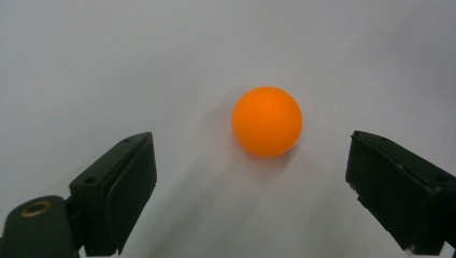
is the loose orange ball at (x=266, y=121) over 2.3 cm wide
yes

